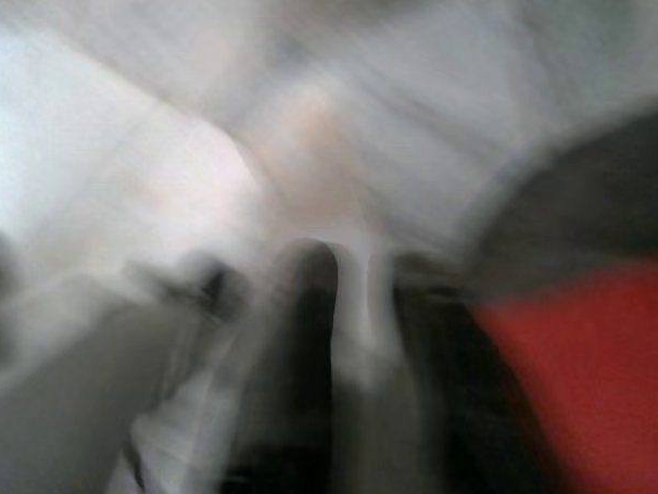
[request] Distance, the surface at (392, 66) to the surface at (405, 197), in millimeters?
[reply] Roughly 197 mm.
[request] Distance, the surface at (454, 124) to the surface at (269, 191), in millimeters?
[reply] Roughly 306 mm.
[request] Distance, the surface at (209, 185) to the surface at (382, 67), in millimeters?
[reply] Roughly 313 mm.
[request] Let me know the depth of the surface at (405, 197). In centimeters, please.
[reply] Roughly 65.9 cm.
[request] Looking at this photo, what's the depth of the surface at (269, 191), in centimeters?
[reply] 63.8 cm or so.
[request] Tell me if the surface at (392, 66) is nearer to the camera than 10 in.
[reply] No.
